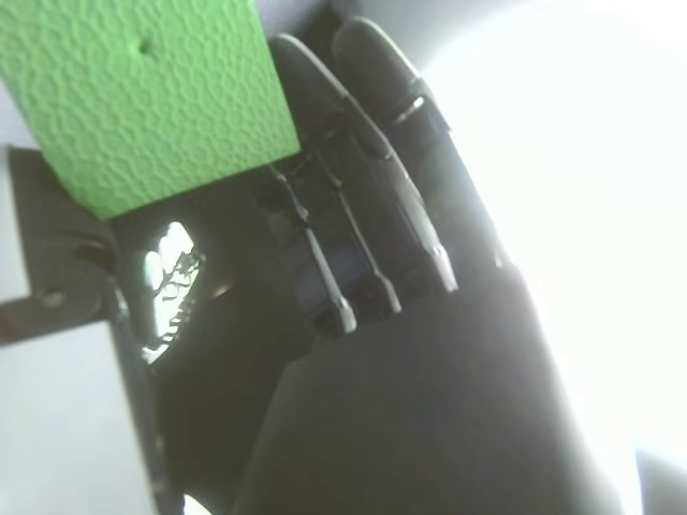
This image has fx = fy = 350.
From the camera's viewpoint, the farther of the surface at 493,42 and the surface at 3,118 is the surface at 493,42.
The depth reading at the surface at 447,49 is 377 mm.
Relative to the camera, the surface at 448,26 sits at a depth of 352 mm.
